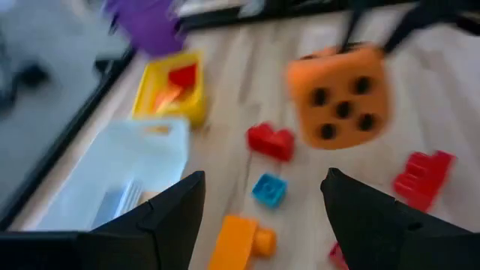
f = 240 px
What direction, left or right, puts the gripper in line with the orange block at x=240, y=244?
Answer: Left.
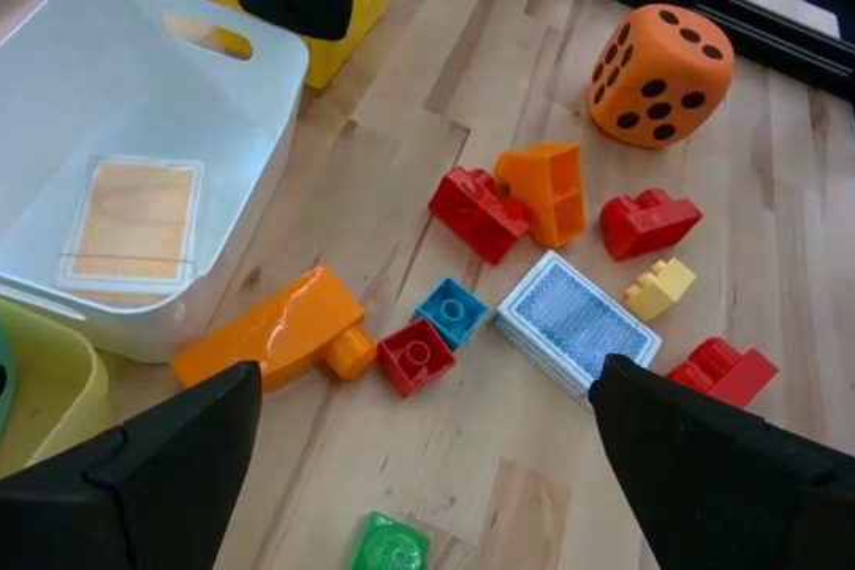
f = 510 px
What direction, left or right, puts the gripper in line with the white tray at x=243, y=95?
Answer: Left.
